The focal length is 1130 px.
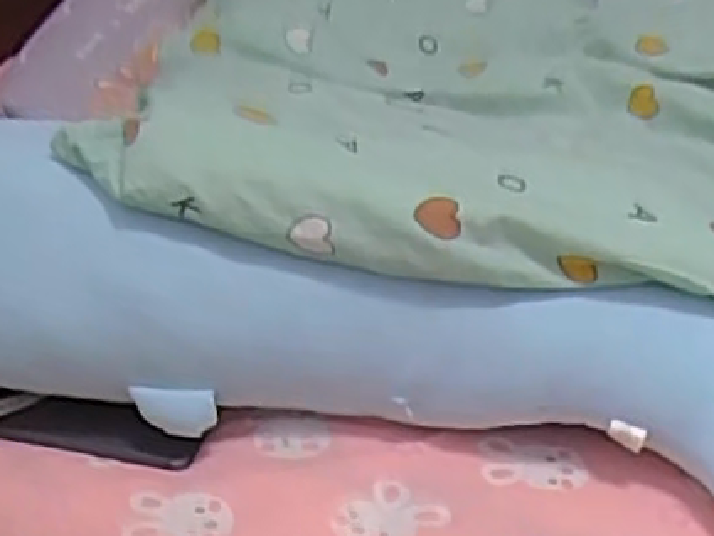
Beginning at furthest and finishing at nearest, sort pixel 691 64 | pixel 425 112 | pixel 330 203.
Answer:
pixel 691 64 → pixel 425 112 → pixel 330 203

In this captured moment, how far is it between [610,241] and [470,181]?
0.369 ft

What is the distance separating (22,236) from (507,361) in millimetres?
387

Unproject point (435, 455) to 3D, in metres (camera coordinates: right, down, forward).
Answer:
(0.062, 0.148, 0.889)

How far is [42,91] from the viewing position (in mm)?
1173

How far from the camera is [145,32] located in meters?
1.327

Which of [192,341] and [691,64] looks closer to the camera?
[192,341]

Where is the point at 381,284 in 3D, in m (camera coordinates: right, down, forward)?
(0.018, 0.012, 0.849)

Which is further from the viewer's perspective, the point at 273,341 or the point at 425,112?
the point at 425,112

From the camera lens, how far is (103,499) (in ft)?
2.789

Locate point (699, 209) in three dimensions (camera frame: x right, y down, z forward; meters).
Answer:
(0.265, -0.044, 0.895)

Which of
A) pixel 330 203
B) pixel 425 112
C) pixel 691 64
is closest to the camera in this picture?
pixel 330 203

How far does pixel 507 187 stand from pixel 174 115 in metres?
0.260

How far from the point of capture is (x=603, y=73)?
4.087 feet

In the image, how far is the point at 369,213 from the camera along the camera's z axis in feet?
2.710

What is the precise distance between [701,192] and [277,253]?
1.137ft

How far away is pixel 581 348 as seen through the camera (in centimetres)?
85.0

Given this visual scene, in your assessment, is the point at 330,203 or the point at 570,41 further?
the point at 570,41

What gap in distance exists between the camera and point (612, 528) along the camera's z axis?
0.827 metres

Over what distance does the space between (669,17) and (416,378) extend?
2.287 feet

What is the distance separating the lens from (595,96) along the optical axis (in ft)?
4.046

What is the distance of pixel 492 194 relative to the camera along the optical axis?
85.0 cm

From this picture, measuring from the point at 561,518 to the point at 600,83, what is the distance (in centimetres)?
56.5
